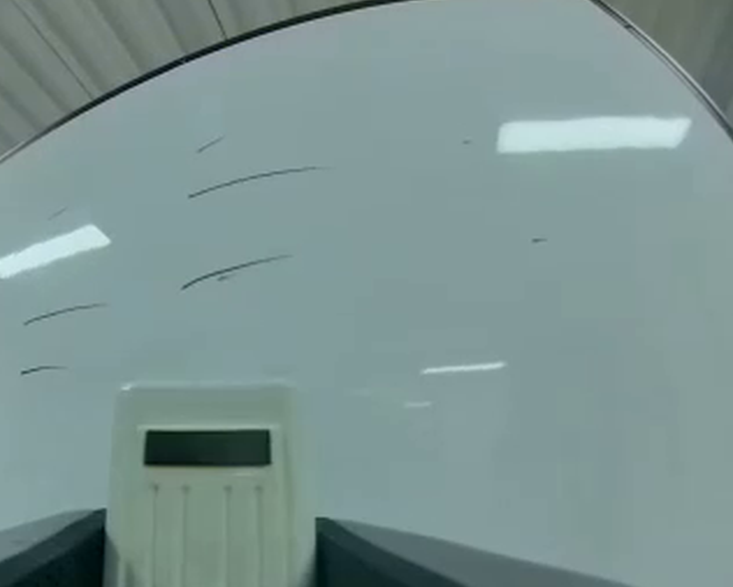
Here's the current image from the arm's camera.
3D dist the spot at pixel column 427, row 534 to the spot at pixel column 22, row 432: 29.9cm
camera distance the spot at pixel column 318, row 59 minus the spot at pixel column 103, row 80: -82.1cm
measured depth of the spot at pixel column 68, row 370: 19.6cm
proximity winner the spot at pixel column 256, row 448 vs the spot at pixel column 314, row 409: the spot at pixel column 256, row 448
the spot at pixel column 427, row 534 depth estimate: 15.6cm
